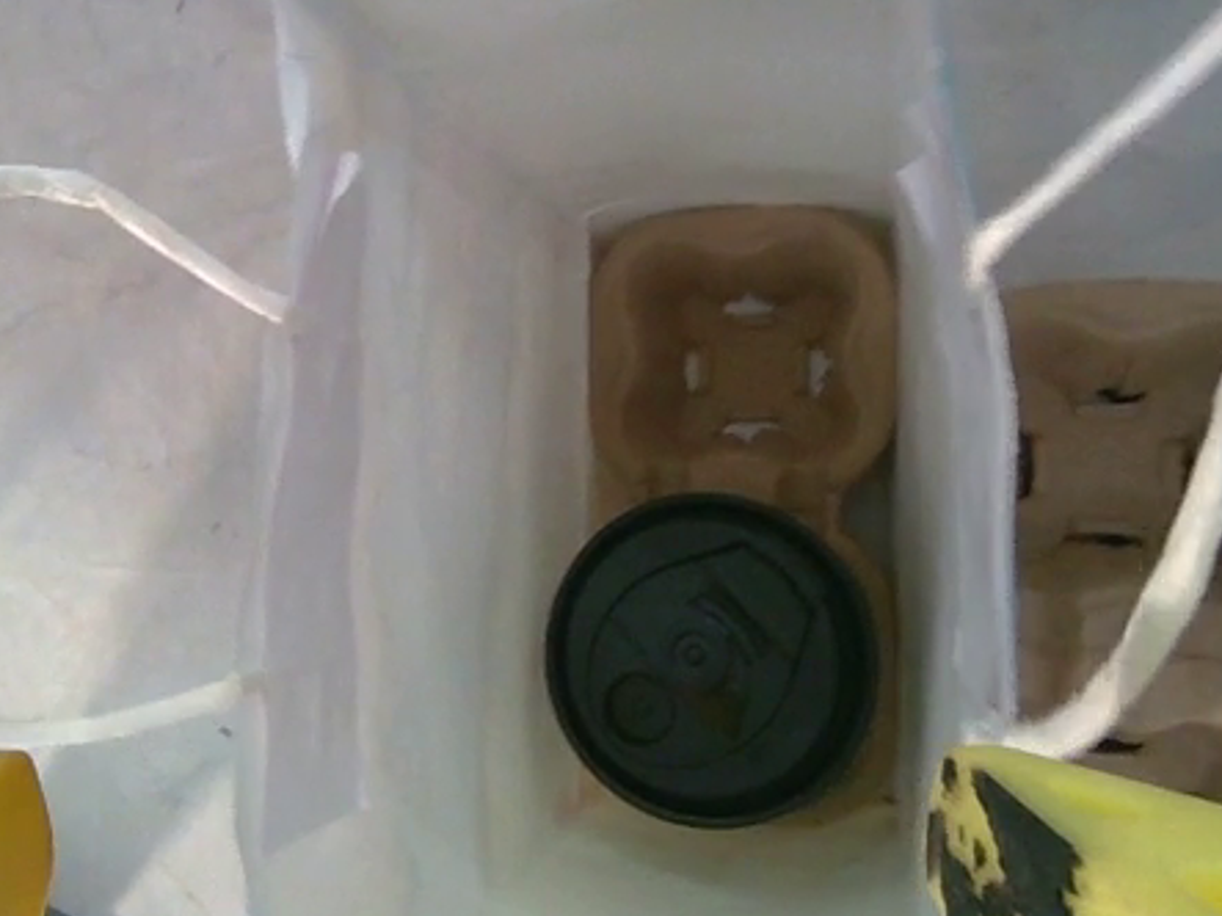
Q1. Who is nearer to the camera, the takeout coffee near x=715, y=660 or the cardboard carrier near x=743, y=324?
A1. The takeout coffee is closest.

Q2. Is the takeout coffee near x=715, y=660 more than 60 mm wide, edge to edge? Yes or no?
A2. Yes

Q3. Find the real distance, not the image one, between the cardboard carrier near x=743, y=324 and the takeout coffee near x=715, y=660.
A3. Around 17.8 cm, point to point.

